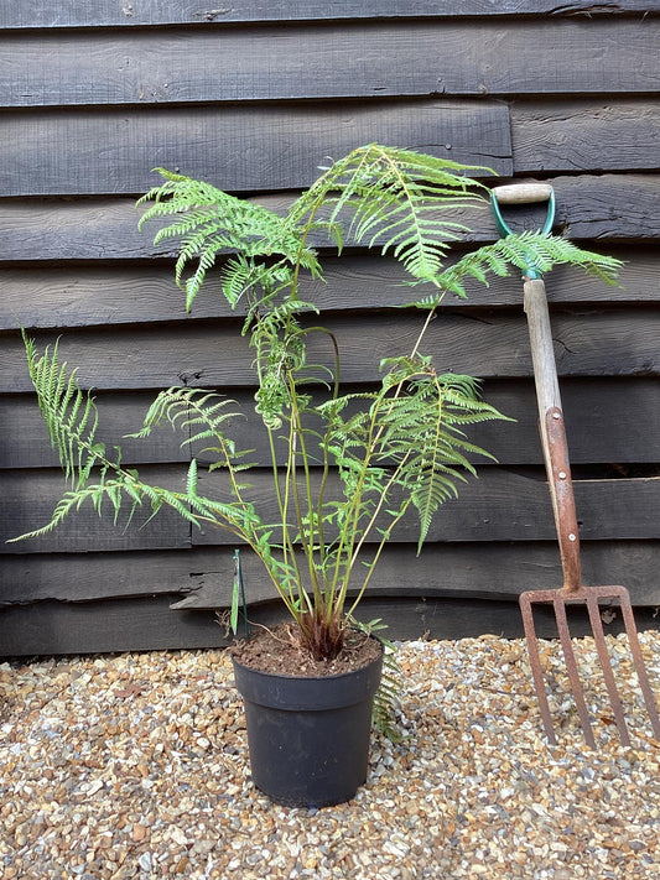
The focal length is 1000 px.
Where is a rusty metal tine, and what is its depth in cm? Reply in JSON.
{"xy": [572, 668], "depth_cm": 161.0}
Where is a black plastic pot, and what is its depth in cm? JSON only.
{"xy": [308, 733], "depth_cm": 145.3}
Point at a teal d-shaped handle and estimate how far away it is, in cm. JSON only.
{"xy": [523, 198], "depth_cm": 173.9}
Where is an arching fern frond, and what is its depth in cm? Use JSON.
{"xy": [520, 259], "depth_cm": 138.0}
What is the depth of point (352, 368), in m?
1.838
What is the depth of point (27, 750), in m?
1.626
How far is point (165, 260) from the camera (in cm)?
181.5
